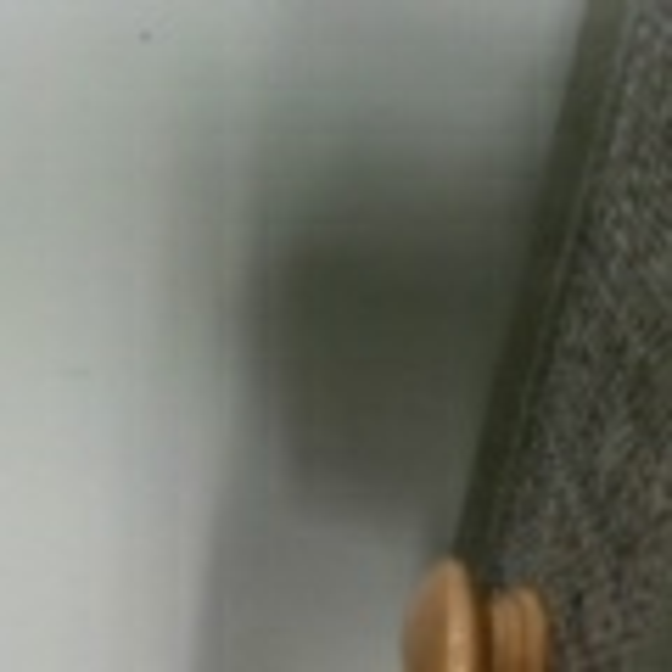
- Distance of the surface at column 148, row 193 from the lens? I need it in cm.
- approx. 21.6 centimeters
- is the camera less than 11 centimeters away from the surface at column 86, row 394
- nope
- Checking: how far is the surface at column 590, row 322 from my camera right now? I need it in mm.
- approx. 111 millimeters
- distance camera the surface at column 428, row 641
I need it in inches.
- approx. 4.6 inches
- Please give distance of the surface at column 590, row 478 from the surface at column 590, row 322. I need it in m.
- approx. 0.020 meters
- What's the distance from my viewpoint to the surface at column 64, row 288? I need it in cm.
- approx. 22.6 centimeters
